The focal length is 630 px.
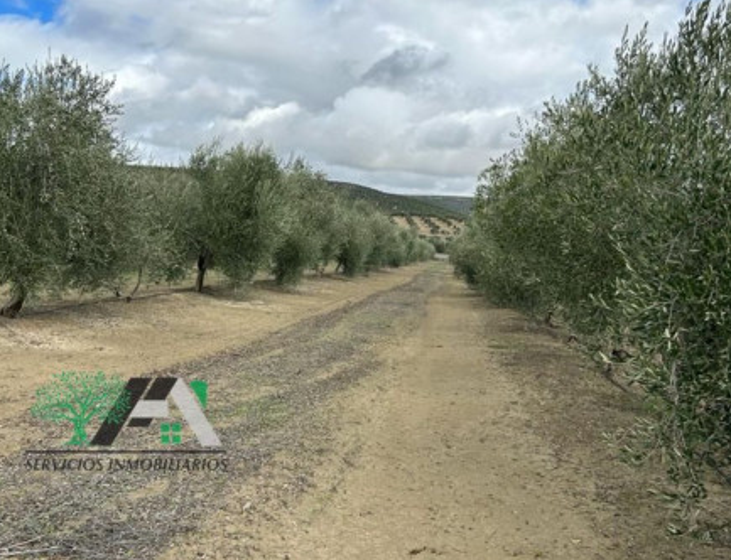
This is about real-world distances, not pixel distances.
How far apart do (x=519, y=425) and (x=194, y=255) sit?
2488 centimetres

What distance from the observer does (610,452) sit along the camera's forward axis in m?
9.92

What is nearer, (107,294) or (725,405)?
(725,405)

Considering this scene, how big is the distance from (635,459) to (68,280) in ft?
57.9

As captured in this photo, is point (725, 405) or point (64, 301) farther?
point (64, 301)

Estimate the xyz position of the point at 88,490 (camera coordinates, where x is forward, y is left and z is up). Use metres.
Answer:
(7.28, 3.02, -2.28)

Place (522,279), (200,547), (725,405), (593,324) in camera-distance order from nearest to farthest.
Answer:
(725,405) < (200,547) < (593,324) < (522,279)

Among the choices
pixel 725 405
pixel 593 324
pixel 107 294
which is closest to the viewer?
pixel 725 405

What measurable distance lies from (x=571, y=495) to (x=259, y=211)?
86.1 feet

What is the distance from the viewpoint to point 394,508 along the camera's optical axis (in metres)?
7.44

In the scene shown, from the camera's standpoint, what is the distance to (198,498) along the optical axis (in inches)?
283

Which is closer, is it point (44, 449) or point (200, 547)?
point (200, 547)

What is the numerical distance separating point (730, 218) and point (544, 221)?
30.8 feet

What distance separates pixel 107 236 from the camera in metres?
19.4

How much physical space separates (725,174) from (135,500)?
6569mm

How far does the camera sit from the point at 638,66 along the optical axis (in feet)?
27.2

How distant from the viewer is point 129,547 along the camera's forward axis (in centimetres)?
599

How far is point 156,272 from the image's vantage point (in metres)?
25.7

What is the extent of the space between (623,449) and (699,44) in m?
4.75

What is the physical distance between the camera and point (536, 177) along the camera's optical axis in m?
15.4

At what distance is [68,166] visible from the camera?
684 inches

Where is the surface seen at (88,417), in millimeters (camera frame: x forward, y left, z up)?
(10097, 4218, -2083)

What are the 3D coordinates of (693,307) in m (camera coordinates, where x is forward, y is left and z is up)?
(4.88, -2.57, -0.22)
